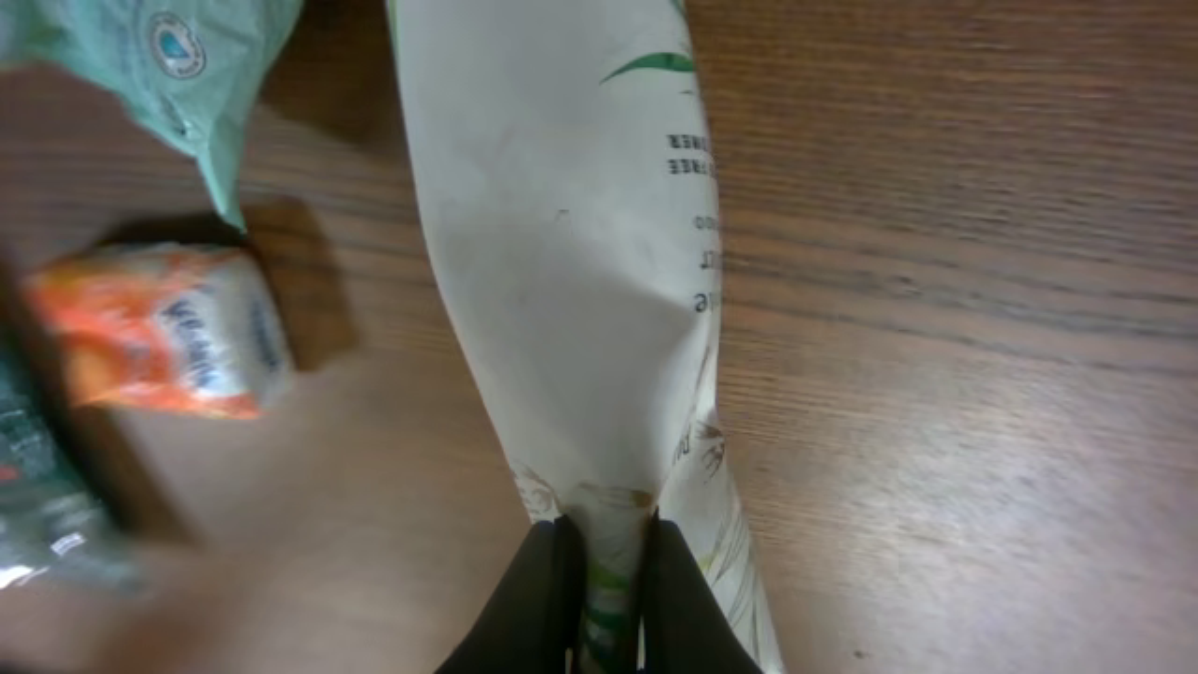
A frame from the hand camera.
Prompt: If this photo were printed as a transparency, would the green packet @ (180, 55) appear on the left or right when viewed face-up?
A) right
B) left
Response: B

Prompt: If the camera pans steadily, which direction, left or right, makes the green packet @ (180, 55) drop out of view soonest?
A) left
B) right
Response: B

